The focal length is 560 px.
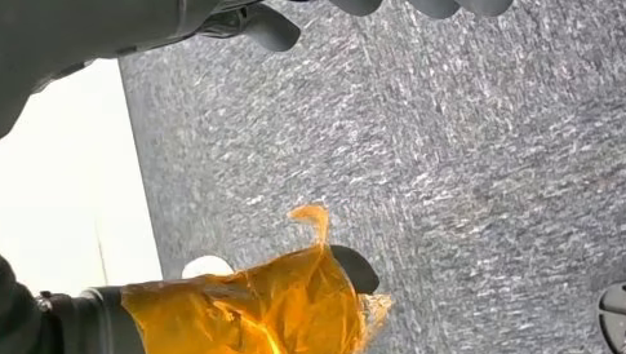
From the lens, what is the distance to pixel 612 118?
582mm

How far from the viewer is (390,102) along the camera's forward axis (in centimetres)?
83.4

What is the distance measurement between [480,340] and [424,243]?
0.15 metres

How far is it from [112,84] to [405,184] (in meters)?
1.09

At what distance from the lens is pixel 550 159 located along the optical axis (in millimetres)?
642

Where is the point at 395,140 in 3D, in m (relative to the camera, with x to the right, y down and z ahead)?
(0.127, -0.056, 0.834)

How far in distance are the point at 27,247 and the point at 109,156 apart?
0.31m

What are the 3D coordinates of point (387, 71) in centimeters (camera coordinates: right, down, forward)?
(11.5, -16.0, 83.4)

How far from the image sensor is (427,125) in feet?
2.56

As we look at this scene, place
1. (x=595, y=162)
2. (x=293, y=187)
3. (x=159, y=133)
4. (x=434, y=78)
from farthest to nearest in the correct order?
(x=159, y=133), (x=293, y=187), (x=434, y=78), (x=595, y=162)

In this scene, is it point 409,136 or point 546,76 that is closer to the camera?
point 546,76

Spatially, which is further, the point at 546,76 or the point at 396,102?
the point at 396,102

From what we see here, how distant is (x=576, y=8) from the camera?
1.974 ft

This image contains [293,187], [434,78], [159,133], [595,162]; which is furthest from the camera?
[159,133]

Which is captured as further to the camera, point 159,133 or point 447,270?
point 159,133

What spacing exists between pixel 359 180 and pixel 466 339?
0.29 meters

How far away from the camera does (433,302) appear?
2.643 ft

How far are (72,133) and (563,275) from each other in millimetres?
1295

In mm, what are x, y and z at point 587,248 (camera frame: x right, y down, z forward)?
(318, 83, 617)

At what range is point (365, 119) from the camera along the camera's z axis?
879mm

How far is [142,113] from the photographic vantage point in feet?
4.95

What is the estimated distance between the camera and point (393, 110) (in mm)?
832

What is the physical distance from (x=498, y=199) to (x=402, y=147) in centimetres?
17.6
